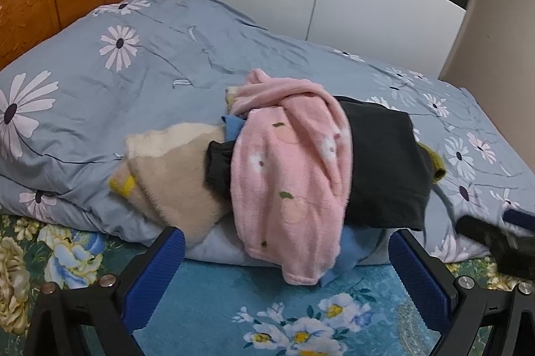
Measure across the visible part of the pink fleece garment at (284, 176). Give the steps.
True size ≈ 16.9 cm
Edge pixels: (231, 177), (350, 176)
Size in the image = √((350 - 231)² + (177 - 176)²) = 119 px
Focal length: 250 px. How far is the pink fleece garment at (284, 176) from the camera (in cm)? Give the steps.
Distance = focal length · true size / size in the image = 250 · 16.9 / 119 = 35.5 cm
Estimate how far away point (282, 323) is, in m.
0.337
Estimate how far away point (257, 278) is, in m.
0.389
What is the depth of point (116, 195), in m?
0.351
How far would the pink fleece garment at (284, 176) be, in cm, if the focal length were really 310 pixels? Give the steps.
Distance = focal length · true size / size in the image = 310 · 16.9 / 119 = 44.0 cm
